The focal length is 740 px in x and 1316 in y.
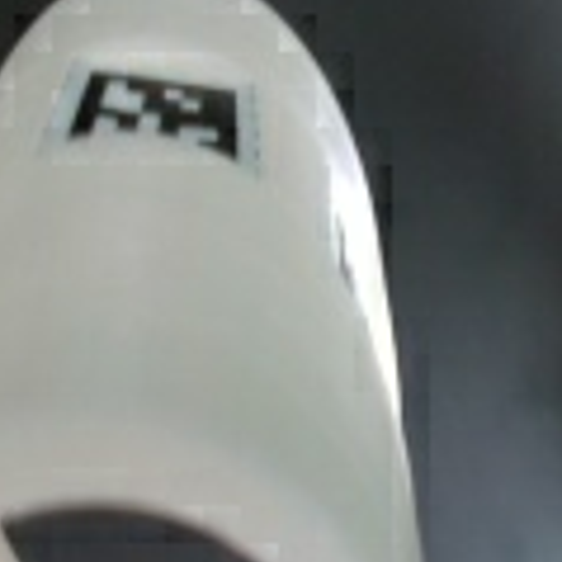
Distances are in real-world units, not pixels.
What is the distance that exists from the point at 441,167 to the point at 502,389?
0.133 ft

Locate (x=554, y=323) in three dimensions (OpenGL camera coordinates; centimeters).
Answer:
(7.7, -0.7, -20.5)

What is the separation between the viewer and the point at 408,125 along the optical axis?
0.657ft

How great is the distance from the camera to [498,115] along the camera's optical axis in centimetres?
19.9

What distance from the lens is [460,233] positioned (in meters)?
0.203

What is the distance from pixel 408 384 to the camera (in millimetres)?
209

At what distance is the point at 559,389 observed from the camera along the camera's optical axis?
207 millimetres

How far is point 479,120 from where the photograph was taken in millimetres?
199

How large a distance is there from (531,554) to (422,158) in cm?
7.4

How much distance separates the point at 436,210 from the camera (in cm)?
20.3

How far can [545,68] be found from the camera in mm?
197

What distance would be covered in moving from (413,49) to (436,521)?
77 mm

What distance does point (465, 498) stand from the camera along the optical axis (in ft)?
0.695

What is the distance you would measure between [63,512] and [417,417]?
0.101 meters

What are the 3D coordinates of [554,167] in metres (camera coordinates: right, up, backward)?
(0.076, 0.018, -0.200)

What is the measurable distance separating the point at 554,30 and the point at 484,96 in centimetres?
2.1

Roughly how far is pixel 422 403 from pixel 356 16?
6.4 centimetres

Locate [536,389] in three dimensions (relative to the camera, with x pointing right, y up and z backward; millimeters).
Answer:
(73, -18, -207)
